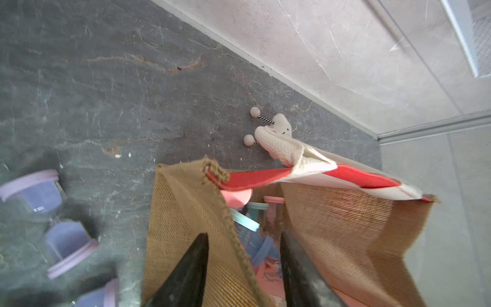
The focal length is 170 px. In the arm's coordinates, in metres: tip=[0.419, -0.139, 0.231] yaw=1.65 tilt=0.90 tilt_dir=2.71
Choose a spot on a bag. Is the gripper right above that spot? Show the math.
Bag: pixel (355, 228)
Going straight down, the gripper lands at: (173, 216)
Error right in the image ≈ 0.157 m
Error up in the image ≈ -0.006 m
Image right, in the arm's axes = (cos(yaw), sin(yaw)) = (cos(1.65), sin(1.65)) = (-0.079, 0.997)
Image up, in the arm's axes = (-sin(yaw), cos(yaw)) = (-0.997, -0.079)
Move = error right × image right + error up × image up = 0.157 × (-0.079, 0.997) + (-0.006) × (-0.997, -0.079) = (-0.006, 0.157) m
Target = tip + move = (0.419, -0.139) + (-0.006, 0.157) = (0.413, 0.018) m
Distance to move = √((-0.006)² + 0.157²) = 0.157 m
Lined up (within 0.02 m)? 0.157 ≥ 0.02, so no
